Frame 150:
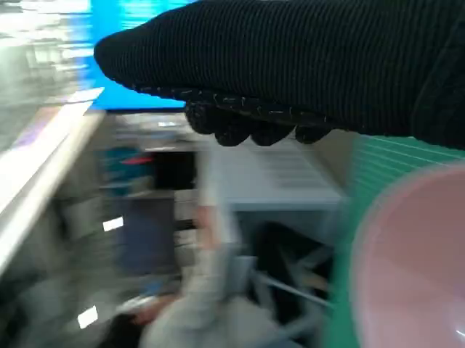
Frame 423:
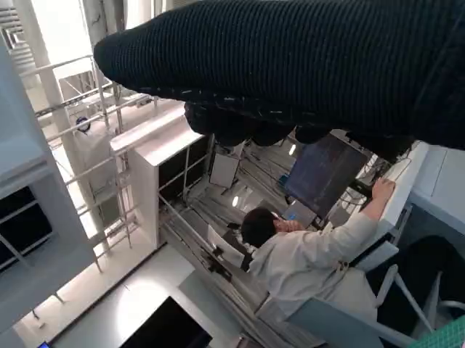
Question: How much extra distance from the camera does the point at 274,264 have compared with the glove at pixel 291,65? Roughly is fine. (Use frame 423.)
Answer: 44 inches

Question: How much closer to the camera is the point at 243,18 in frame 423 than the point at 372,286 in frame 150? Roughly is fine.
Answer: 6 inches

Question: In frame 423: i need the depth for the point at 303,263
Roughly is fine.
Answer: 44 inches

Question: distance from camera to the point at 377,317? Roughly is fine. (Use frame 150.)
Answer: 8 inches

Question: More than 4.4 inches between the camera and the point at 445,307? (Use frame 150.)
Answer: Yes

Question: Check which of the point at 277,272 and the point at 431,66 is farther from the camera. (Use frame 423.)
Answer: The point at 277,272

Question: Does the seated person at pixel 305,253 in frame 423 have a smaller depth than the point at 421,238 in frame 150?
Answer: No

